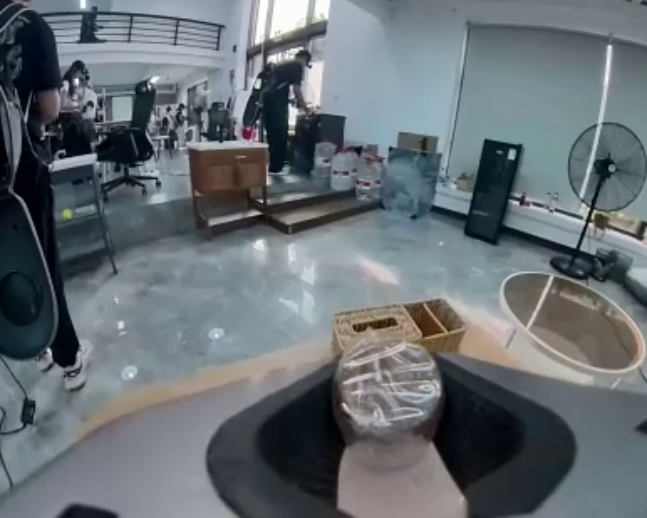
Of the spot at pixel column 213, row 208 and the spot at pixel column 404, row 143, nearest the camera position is the spot at pixel column 213, row 208.
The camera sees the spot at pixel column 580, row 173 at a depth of 1.73 m.
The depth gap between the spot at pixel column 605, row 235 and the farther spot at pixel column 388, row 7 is 0.89 m.
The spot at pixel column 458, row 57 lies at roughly 2.39 m from the camera.
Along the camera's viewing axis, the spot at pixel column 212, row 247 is 2.23 m out.
